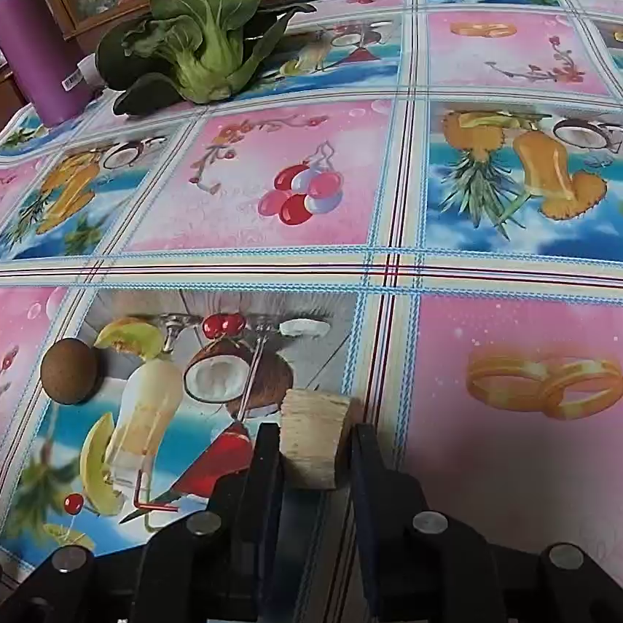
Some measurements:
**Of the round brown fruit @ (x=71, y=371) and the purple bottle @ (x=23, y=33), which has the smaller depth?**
the round brown fruit

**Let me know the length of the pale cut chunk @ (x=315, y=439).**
~2.7 centimeters

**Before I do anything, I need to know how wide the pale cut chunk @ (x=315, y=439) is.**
~1.6 centimeters

